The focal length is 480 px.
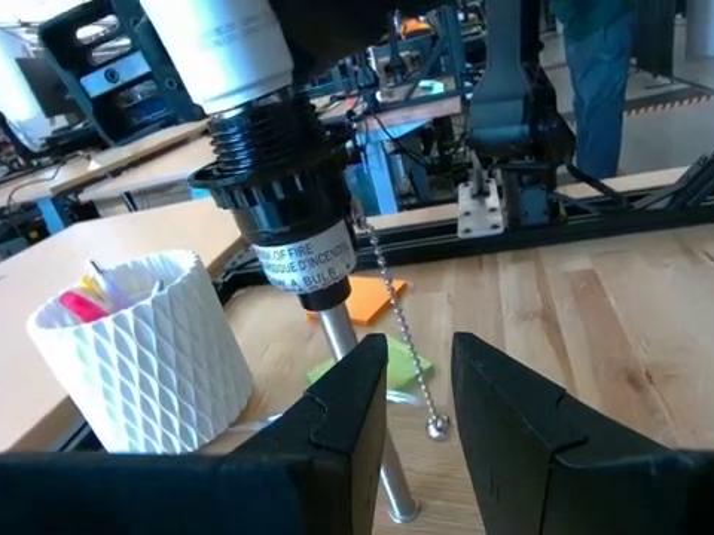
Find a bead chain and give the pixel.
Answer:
[409,349]

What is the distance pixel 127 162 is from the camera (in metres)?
2.378

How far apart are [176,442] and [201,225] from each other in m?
0.713

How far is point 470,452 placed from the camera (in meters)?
0.089

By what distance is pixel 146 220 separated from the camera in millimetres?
1177

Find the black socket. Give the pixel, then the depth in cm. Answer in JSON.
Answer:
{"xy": [283, 193], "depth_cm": 15.9}

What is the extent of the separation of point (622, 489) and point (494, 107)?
45.7 cm

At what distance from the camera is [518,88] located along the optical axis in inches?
17.36

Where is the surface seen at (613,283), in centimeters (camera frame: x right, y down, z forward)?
(22.5, 1.4, 40.9)

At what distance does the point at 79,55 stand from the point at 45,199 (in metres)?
2.362

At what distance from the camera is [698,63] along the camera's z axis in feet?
11.370

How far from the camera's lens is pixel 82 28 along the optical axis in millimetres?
211

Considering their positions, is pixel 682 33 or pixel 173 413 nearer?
pixel 173 413

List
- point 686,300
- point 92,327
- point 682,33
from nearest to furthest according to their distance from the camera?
1. point 92,327
2. point 686,300
3. point 682,33

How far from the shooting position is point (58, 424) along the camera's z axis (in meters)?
0.477

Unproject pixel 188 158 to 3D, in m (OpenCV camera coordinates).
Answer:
(-0.751, -0.488, 2.190)

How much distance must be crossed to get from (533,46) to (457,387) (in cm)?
44.6

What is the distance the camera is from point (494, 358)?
8.8 centimetres

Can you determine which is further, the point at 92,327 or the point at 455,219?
the point at 455,219
